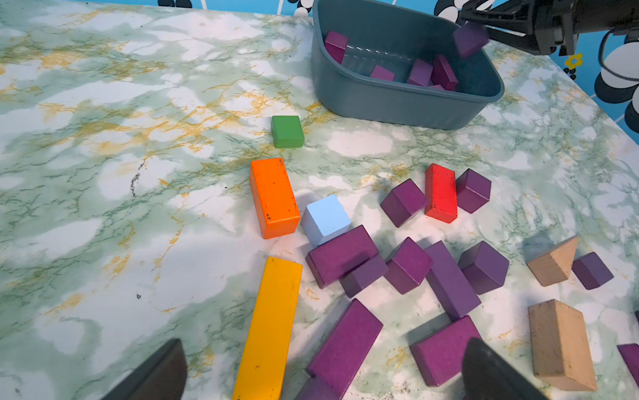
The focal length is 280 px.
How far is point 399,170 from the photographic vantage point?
33.3 centimetres

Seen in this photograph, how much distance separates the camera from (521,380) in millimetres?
77

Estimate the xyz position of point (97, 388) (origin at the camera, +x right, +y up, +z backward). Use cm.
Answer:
(-13.4, -10.7, -17.5)

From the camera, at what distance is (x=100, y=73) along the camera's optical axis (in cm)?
28.7

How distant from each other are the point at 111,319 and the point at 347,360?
0.164 metres

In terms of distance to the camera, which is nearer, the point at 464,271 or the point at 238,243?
the point at 238,243

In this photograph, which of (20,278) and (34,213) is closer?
(20,278)

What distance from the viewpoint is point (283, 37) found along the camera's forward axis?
1.306 feet

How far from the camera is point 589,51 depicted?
608 millimetres

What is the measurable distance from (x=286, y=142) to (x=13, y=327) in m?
0.236

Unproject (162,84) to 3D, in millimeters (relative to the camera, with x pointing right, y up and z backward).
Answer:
(-168, 116, -301)

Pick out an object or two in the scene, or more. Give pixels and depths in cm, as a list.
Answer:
- bench (74,218): 21.7 cm

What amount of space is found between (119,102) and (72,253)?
14.6cm

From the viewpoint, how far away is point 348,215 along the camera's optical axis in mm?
286

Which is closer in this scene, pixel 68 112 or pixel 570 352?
pixel 570 352

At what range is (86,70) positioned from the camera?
285 millimetres

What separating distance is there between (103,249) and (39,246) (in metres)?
0.040

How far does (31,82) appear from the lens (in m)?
0.262
